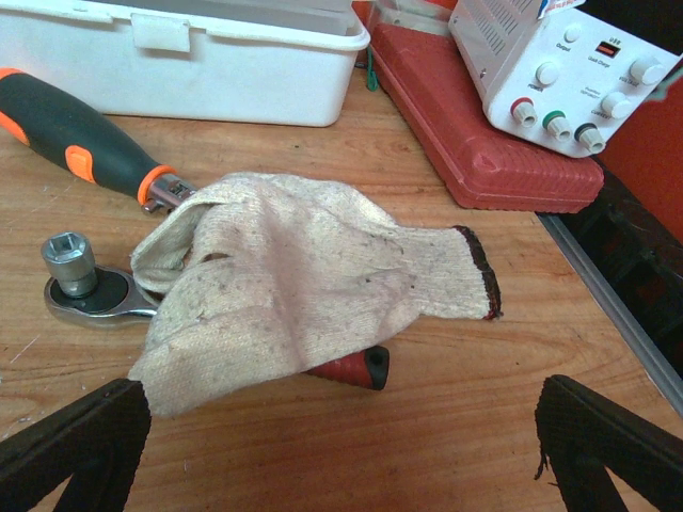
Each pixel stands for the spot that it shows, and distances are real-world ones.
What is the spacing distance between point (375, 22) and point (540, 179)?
255 millimetres

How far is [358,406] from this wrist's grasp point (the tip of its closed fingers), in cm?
9.1

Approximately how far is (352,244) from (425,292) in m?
0.046

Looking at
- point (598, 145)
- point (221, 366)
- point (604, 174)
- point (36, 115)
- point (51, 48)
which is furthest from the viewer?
point (604, 174)

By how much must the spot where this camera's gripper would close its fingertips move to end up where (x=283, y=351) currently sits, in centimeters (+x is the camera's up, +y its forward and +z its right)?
(-0.2, 5.3, -2.1)

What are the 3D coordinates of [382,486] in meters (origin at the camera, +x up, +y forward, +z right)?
(-0.091, 0.160, 0.017)

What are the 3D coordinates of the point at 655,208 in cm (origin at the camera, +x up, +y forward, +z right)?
(3.5, 31.5, 24.4)

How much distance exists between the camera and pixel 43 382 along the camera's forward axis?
160 mm

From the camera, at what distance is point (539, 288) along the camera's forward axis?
0.255 m

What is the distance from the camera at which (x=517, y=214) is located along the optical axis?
30.2 centimetres

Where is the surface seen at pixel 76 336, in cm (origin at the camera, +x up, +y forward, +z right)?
(-3.5, 17.5, -11.1)

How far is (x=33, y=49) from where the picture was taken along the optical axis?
0.236 metres

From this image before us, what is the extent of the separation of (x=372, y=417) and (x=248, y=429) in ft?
0.173

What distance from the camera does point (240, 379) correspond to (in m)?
0.142

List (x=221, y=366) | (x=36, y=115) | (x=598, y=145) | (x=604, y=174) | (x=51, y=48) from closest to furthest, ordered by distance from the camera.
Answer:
(x=221, y=366) < (x=36, y=115) < (x=51, y=48) < (x=598, y=145) < (x=604, y=174)

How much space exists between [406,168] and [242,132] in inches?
4.86

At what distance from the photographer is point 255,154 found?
28.7cm

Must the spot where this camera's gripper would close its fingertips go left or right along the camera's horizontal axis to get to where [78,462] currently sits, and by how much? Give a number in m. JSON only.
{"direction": "left", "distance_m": 0.047}

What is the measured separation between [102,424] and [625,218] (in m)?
0.343

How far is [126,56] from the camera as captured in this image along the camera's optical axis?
0.249m

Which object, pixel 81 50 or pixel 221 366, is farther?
pixel 81 50

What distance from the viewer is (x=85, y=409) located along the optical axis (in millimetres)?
76

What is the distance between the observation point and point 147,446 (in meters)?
0.152

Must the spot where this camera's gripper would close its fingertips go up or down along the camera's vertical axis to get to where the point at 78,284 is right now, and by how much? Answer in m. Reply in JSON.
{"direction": "up", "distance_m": 0.020}

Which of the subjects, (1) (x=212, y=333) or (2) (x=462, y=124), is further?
(2) (x=462, y=124)

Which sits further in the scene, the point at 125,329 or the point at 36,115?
the point at 36,115
